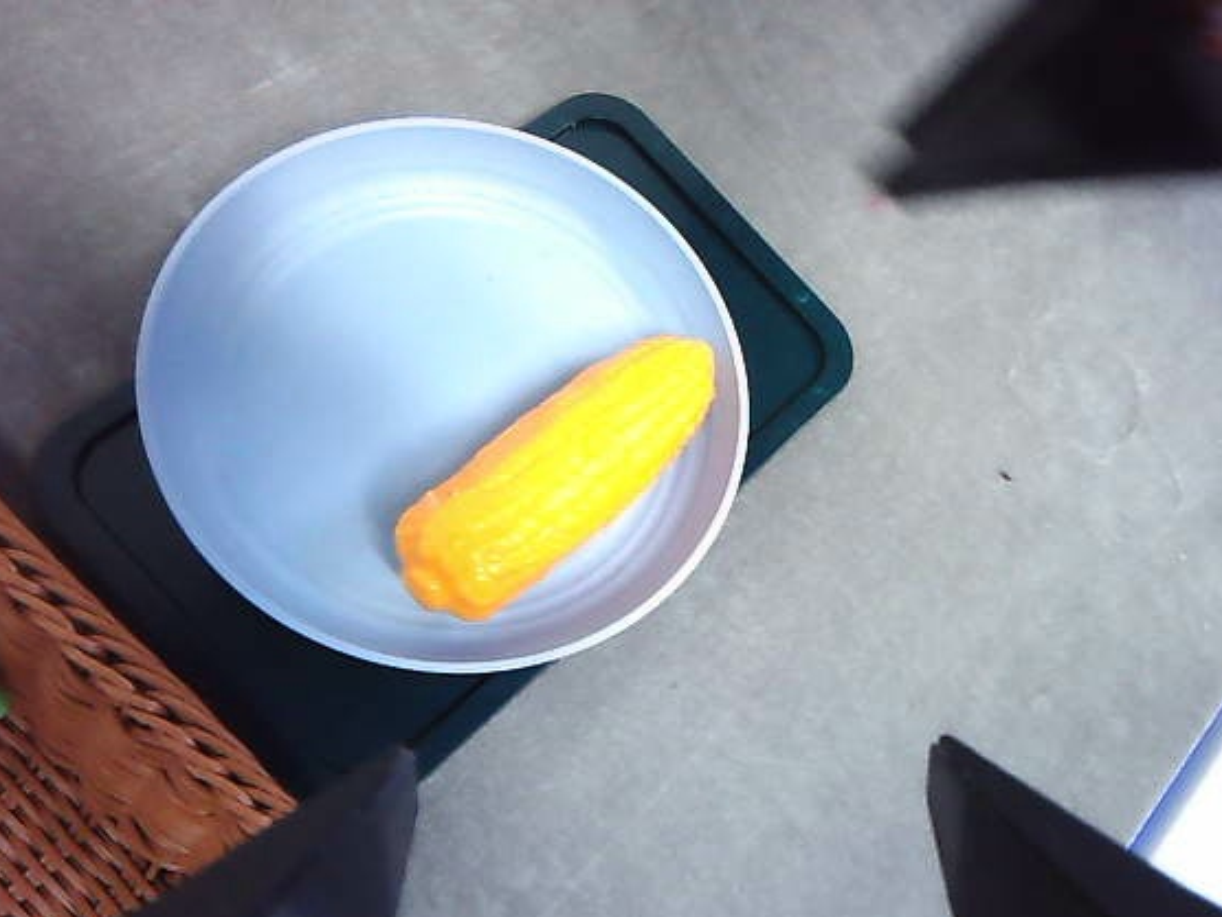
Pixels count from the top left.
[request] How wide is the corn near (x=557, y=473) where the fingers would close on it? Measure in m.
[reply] 0.048 m.
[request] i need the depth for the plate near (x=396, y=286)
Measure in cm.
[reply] 37.8 cm.
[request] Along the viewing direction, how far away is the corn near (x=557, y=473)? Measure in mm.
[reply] 336 mm.
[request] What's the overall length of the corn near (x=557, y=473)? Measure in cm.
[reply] 14.2 cm.
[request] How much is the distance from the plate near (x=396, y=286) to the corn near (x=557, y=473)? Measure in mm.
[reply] 106 mm.
